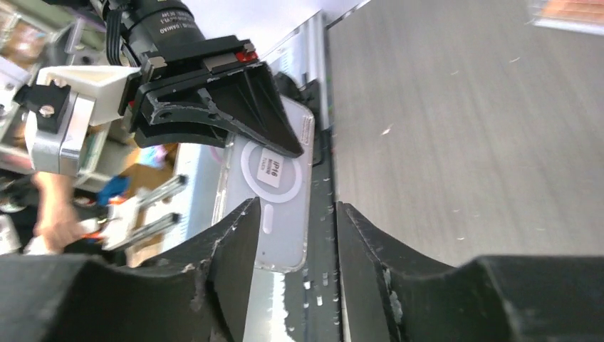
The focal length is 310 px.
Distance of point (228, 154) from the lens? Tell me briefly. From where the picture was taken, point (228, 154) is about 228 millimetres away.
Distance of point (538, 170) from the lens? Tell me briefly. From where the picture was taken, point (538, 170) is about 336 millimetres away.
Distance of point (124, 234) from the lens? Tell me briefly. From where the picture was taken, point (124, 234) is about 941 millimetres away.
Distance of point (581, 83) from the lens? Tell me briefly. From where the picture was taken, point (581, 83) is about 337 millimetres away.
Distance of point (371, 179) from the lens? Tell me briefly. From where the picture was taken, point (371, 179) is about 478 millimetres away.
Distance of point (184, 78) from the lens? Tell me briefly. From where the picture was taken, point (184, 78) is about 198 millimetres away.
